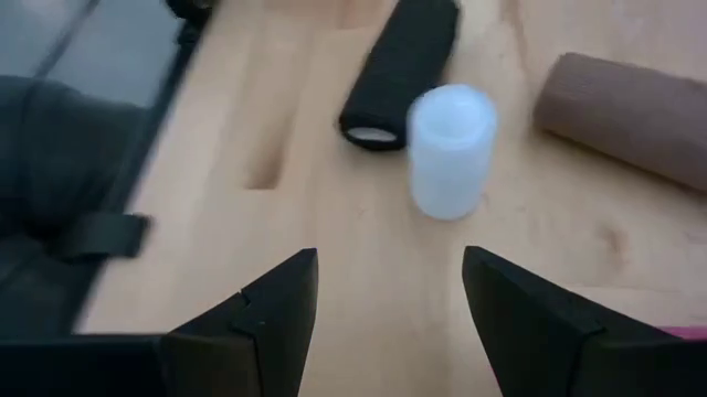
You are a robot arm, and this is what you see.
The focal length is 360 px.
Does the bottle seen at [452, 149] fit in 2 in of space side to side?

yes

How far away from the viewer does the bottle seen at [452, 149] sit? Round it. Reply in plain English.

It's roughly 5 in from the lens.

